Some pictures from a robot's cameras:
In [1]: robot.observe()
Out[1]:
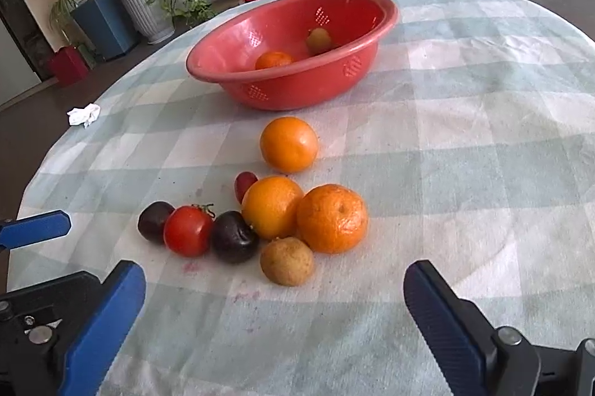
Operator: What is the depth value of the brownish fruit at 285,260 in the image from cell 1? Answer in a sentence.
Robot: The camera is separated from the brownish fruit at 285,260 in the image from cell 1 by 16.7 cm.
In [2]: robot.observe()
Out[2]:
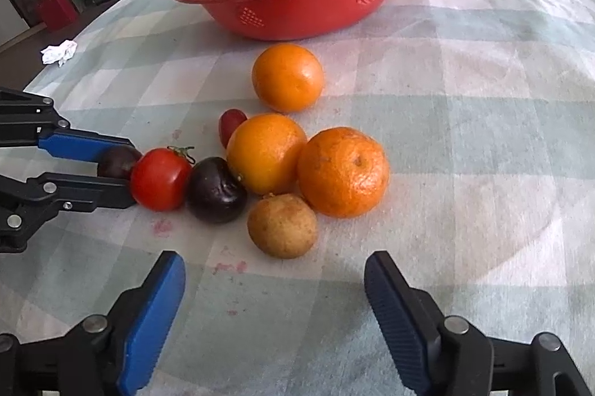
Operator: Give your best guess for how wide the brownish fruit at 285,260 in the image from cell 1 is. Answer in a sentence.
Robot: To fit around the brownish fruit at 285,260 in the image from cell 1, the fingers should spread 2.8 cm.
